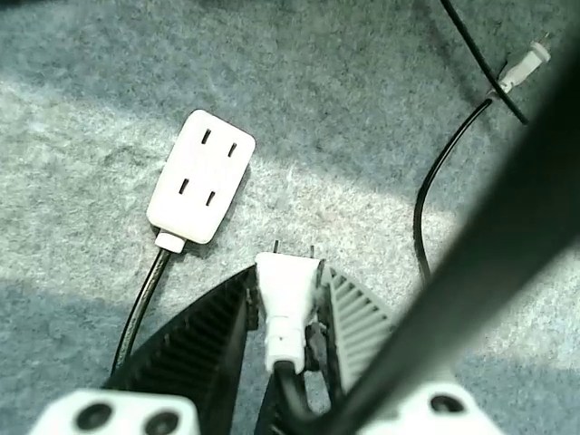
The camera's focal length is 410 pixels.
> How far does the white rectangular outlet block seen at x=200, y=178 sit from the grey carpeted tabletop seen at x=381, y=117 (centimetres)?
10.5 centimeters
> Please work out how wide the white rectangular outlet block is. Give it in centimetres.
3.4 centimeters
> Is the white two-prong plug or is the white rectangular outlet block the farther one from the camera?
the white rectangular outlet block
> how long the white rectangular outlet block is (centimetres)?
5.7 centimeters
